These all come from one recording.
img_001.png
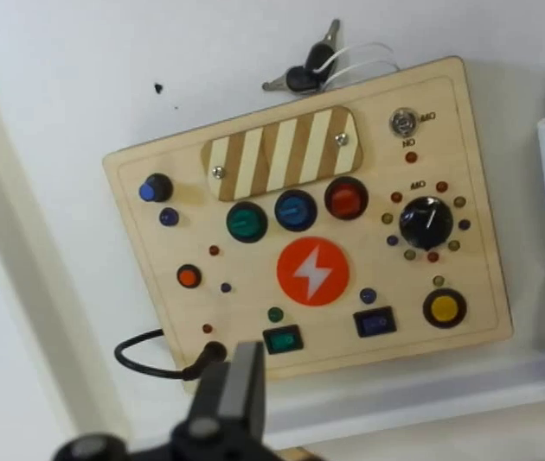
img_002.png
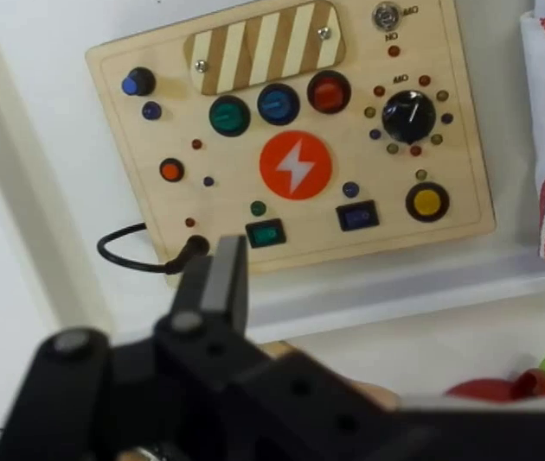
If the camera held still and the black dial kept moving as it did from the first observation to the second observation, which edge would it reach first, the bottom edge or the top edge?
The top edge.

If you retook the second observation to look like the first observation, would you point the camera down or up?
Up.

